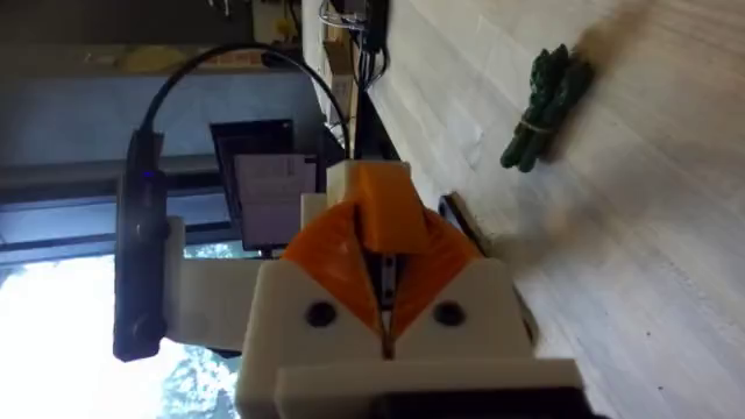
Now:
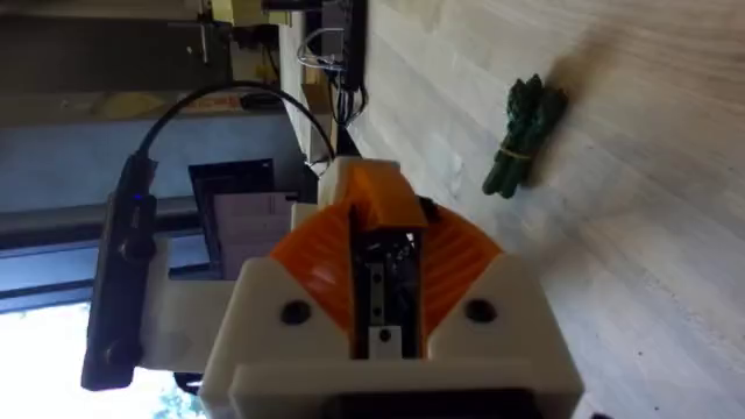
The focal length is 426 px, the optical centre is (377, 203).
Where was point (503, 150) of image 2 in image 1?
[523, 123]
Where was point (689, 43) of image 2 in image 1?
[729, 18]
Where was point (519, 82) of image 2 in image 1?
[545, 52]
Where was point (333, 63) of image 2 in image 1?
[355, 22]
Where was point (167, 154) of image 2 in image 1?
[187, 111]
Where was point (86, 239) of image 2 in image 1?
[113, 192]
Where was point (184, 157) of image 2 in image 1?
[205, 115]
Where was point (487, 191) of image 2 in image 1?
[505, 164]
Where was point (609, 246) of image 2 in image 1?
[625, 226]
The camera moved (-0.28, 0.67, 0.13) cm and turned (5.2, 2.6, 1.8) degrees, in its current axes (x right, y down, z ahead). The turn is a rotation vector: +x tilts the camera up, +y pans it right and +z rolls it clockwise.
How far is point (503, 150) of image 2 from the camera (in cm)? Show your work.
In image 1: (523, 123)
Lens distortion: small
Without the rotation = (523, 123) rotated by (-5.2, -2.6, -1.8) degrees = (498, 159)
Disparity in y = 159 - 150 = 9 px, too small to triangulate
Estimated depth ≈ 31.8 cm
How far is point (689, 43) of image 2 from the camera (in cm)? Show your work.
In image 1: (729, 18)
Lens distortion: small
Without the rotation = (729, 18) rotated by (-5.2, -2.6, -1.8) degrees = (682, 58)
Disparity in y = 58 - 43 = 15 px
Pixels from centre = 58 - 203 = -145 px
Depth = (focal length · move down - pixels from centre · move ahead) / disparity = (426 · 0.67 - (-145) · 0.13) / 15 = (285.42 - (-18.85)) / 15 = 304.27 / 15 = 20.3 cm
